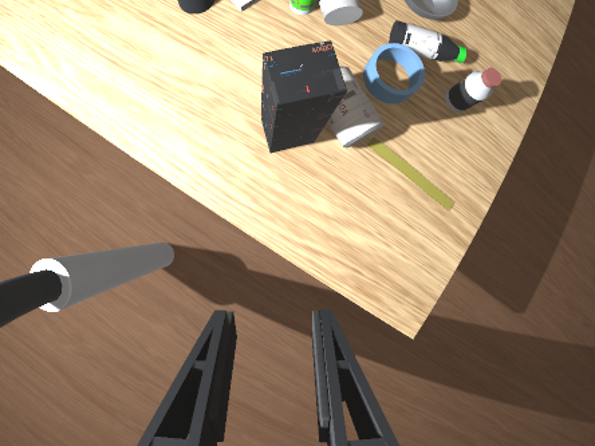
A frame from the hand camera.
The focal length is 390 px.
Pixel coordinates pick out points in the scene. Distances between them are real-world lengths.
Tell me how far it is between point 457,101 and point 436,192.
16.2 centimetres

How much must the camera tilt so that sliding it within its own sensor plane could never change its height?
6 degrees

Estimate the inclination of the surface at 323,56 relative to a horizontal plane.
0 degrees

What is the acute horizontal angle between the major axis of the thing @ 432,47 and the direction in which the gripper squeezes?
10 degrees

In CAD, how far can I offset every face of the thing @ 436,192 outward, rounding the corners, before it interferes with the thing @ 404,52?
6.6 centimetres

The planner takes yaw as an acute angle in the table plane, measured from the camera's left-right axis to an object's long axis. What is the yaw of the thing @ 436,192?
36 degrees

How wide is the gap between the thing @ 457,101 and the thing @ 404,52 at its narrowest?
6.2 centimetres

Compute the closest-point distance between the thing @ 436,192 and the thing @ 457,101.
13.8 centimetres

